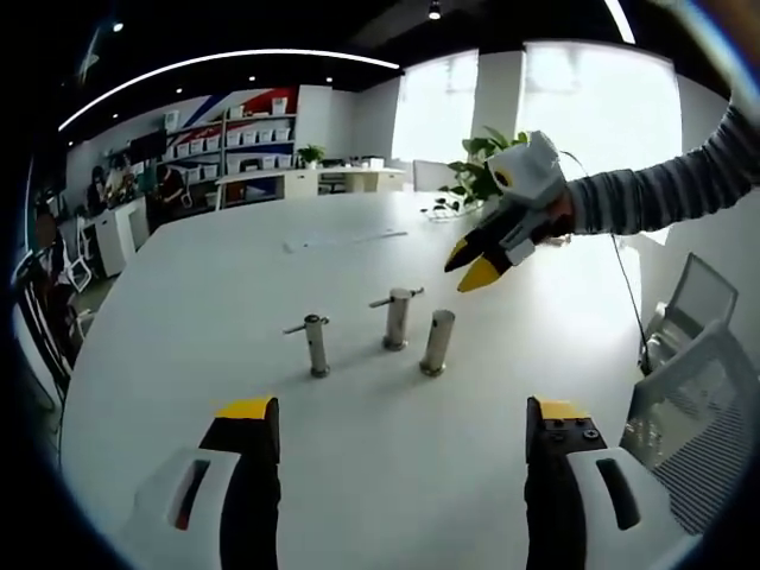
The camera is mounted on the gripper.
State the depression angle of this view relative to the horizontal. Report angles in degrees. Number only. 29
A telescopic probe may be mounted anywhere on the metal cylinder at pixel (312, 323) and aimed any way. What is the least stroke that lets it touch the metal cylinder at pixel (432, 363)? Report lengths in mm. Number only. 85
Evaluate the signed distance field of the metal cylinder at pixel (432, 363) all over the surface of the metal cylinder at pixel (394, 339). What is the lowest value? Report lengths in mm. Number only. 29
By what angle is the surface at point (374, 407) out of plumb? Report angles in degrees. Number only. 90
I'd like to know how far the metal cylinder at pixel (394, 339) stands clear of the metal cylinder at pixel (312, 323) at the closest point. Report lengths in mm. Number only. 64
